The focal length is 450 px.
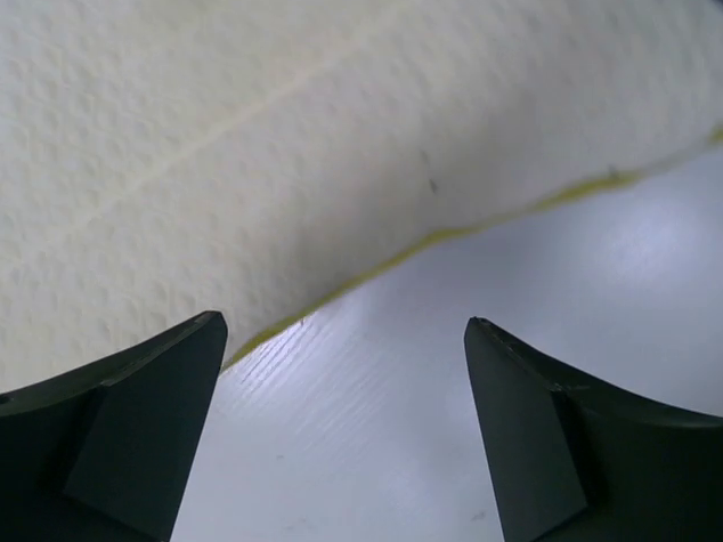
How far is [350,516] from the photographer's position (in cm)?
30.8

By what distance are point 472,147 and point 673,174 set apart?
12.5 centimetres

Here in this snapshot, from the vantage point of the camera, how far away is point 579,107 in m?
0.275

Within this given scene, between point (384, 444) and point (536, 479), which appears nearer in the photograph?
point (536, 479)

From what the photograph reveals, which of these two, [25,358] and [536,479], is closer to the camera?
[536,479]

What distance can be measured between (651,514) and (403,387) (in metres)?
0.243

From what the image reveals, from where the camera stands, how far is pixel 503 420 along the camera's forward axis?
0.111 meters

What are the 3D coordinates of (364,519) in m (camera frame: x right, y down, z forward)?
(0.002, 0.173, 0.308)

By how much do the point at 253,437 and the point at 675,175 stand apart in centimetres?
32.2

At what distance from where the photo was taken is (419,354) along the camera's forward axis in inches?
11.59

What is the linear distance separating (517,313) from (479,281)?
32 millimetres

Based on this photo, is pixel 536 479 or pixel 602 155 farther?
pixel 602 155

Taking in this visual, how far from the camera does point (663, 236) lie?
0.279 meters

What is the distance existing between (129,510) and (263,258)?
0.682 feet

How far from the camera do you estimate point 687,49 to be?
0.268 m

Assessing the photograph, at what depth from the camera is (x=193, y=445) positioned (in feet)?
0.403

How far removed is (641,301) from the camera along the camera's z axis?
284 mm

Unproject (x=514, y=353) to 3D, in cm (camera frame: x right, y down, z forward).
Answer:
(3.7, 2.0, 10.7)

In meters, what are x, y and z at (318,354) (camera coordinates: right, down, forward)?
(-0.028, 0.055, 0.298)

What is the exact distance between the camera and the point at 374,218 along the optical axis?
287mm

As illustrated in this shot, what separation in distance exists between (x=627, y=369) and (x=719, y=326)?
0.062 metres
